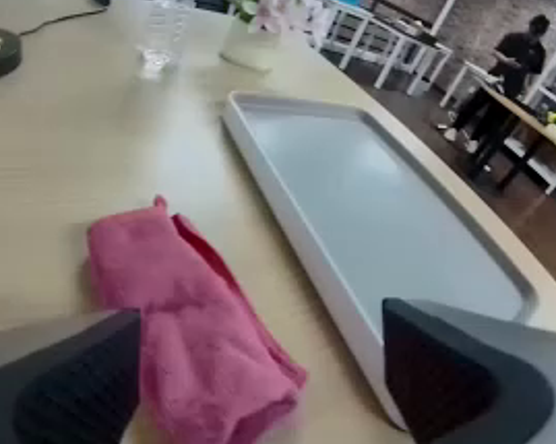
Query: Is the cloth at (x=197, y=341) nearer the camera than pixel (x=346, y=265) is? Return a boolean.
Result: true
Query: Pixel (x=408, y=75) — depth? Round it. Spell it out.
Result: four hundred fifty-one centimetres
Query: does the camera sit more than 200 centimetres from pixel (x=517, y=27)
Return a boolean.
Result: true
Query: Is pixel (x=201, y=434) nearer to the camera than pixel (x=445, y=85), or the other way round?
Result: pixel (x=201, y=434)
